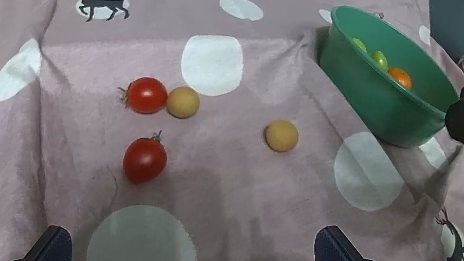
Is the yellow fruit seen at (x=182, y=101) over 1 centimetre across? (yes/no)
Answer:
yes
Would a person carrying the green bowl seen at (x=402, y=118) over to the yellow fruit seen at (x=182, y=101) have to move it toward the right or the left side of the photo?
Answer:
left
